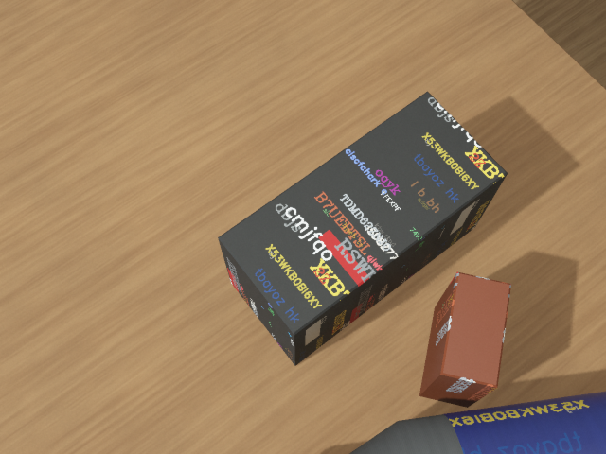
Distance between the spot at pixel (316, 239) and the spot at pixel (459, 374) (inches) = 3.1
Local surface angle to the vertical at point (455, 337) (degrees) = 90
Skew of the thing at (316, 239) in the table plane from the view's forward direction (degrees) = 52
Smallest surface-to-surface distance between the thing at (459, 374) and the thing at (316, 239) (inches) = 0.7
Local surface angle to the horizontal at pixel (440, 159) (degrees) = 0
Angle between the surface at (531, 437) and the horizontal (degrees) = 28
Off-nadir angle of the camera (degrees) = 22
